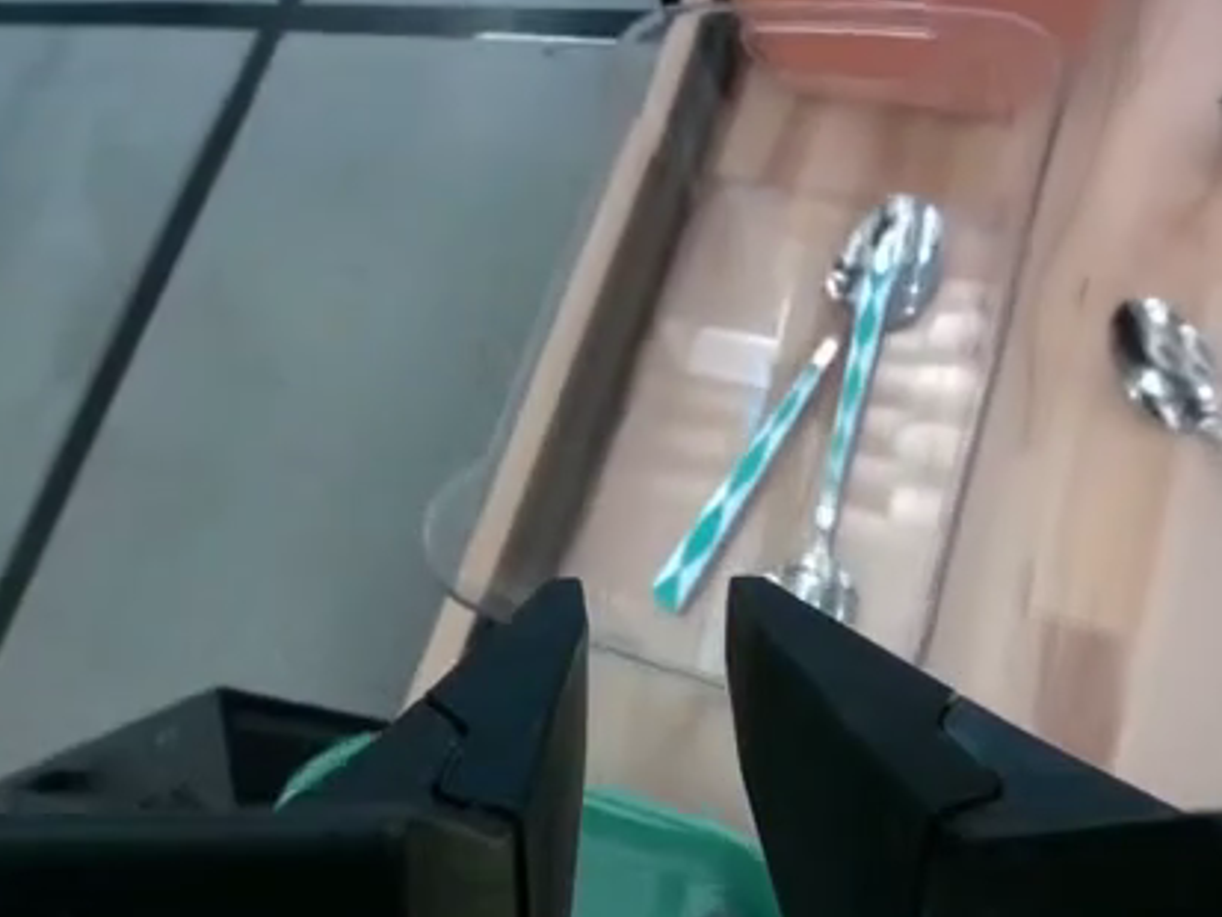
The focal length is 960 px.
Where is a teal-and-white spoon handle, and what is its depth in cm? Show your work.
Position in the image: (682, 575)
Edges: (661, 606), (834, 337)
Apparent size = √((834 − 661)² + (606 − 337)²) = 320 px
Physical size ≈ 13.8 cm
Depth = focal length × physical size / apparent size = 960 × 13.8 / 320 = 41.4 cm
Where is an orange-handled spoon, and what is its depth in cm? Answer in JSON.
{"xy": [1161, 353], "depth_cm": 35.5}
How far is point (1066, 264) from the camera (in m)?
0.400
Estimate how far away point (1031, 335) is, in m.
0.394
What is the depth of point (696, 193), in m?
0.470
